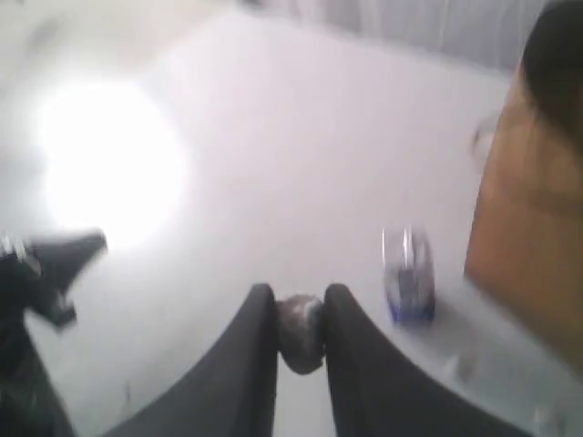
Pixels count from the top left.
(1) Of the two, pixel (399, 131) and pixel (571, 59), which is closest to the camera?
Solution: Pixel (571, 59) is the nearer one.
(2) Pixel (547, 153) is less than 20 centimetres from camera, true? (Y/N)
Solution: N
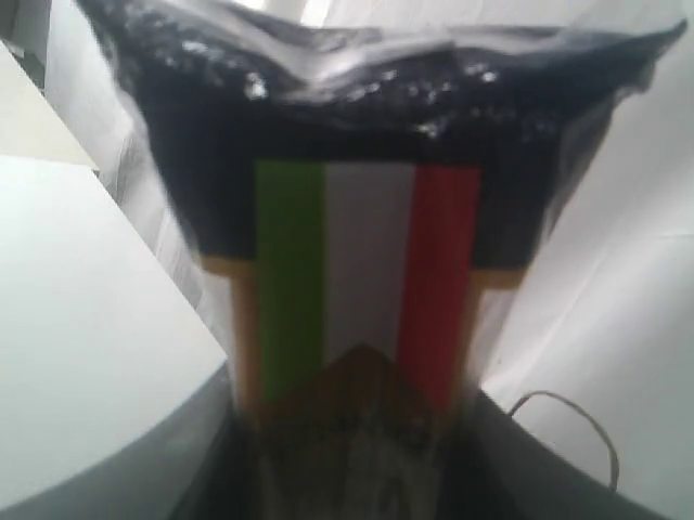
(3) Of the two, pixel (118, 503) and pixel (52, 325), which is closest to the camera?
Solution: Pixel (118, 503) is the nearer one.
(4) Pixel (69, 231) is less than 150 centimetres from camera, true? (Y/N)
Solution: Y
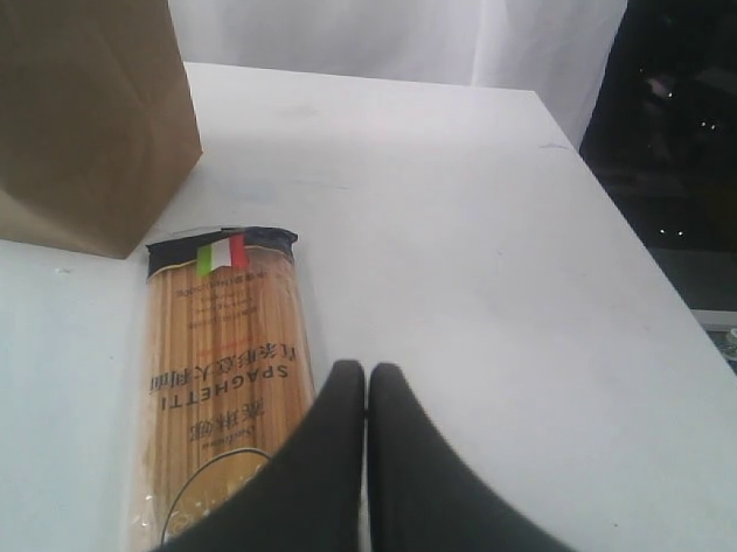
(5) Of the two, pixel (279, 132) and pixel (494, 98), which is closest to the camera?
Solution: Pixel (279, 132) is the nearer one.
(6) Pixel (261, 158) is less than 70 centimetres from camera, true? (Y/N)
Solution: Y
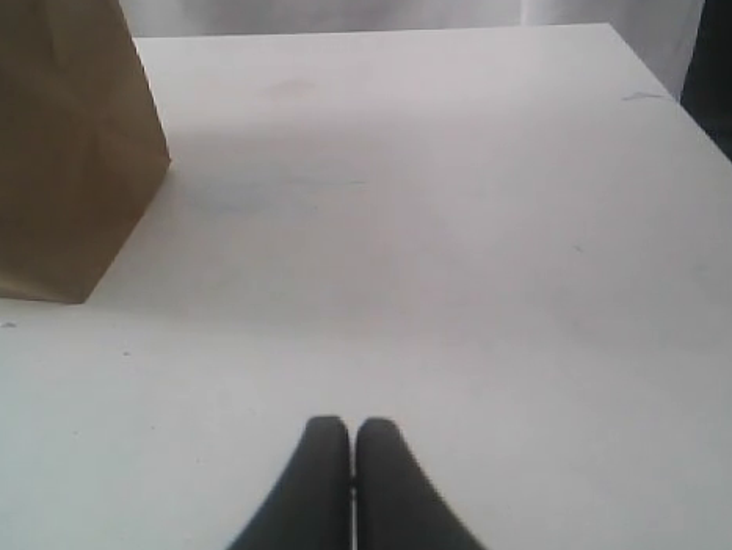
(7) Of the two, pixel (514, 502) and pixel (391, 204), which is closest to the camera?
Solution: Pixel (514, 502) is the nearer one.
(8) Pixel (256, 453) is less than 50 centimetres from camera, true? (Y/N)
Solution: Y
